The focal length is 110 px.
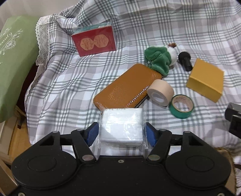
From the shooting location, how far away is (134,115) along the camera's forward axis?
14.8 centimetres

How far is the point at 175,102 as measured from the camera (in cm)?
20.6

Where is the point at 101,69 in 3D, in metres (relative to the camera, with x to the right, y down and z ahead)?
(-0.061, -0.085, 0.315)

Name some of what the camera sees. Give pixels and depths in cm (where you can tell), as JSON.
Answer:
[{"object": "white tissue pack", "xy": [122, 125], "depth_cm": 14.3}, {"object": "beige tape roll", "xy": [160, 91], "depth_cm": 18.0}, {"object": "yellow box", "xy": [205, 79], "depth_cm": 18.5}, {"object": "flat orange case", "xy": [128, 86], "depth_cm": 23.3}, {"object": "green bag", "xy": [13, 67]}, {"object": "red box", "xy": [94, 40], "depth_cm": 32.4}]

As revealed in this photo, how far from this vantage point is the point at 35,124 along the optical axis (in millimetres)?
255

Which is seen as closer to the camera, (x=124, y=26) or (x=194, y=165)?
(x=194, y=165)

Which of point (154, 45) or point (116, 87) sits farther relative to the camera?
point (154, 45)

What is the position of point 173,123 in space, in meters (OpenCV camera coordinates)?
(0.090, 0.044, 0.182)

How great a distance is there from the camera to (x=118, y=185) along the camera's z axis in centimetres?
4.0

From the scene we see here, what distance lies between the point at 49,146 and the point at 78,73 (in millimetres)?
279

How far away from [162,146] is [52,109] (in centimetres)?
26.1

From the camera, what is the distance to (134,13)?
301mm

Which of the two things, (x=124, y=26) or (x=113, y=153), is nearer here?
(x=113, y=153)

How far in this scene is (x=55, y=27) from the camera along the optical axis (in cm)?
30.7

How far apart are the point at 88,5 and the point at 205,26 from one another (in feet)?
1.362

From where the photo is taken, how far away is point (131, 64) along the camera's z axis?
0.300m

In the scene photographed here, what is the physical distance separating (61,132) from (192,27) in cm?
50.7

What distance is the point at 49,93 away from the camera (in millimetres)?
274
